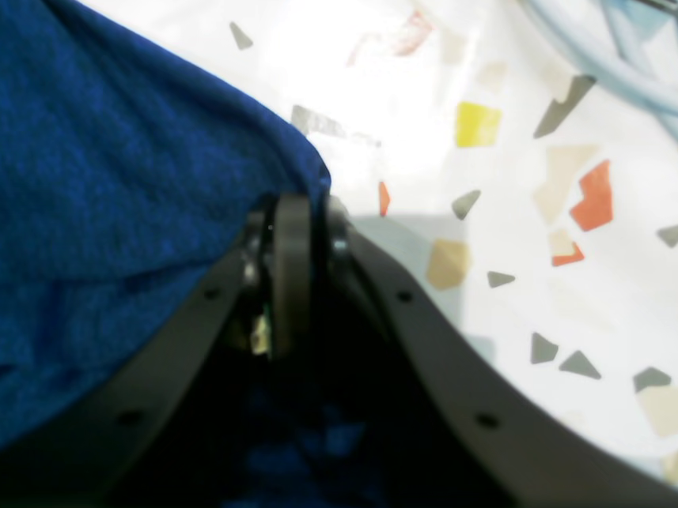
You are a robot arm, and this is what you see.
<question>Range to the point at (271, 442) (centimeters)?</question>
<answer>10.5 centimeters.</answer>
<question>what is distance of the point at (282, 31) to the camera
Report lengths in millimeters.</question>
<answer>99 millimeters.</answer>
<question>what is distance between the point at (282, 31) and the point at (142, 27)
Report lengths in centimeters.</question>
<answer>3.4 centimeters.</answer>
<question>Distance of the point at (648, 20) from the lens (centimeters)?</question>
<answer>9.4 centimeters.</answer>
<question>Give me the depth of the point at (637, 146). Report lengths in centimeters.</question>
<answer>9.9 centimeters.</answer>
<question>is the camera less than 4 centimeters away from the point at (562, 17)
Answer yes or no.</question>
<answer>No.</answer>
